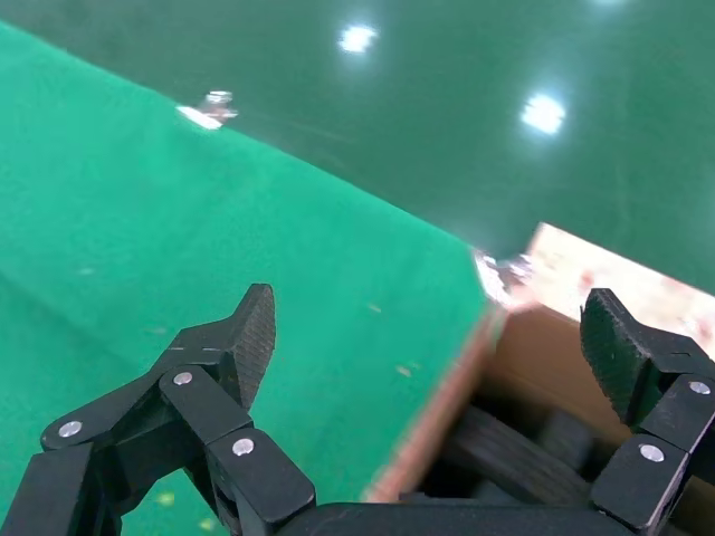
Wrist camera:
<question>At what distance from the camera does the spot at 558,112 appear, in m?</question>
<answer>0.645 meters.</answer>
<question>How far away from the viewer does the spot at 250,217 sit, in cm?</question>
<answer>65.8 centimeters.</answer>
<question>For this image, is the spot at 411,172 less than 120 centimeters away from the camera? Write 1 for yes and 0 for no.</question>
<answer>1</answer>
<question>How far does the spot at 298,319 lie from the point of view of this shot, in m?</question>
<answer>0.593 meters.</answer>
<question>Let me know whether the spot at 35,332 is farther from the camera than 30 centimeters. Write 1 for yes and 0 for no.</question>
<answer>1</answer>
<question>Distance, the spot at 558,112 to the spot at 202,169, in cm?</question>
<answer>50.0 centimeters.</answer>
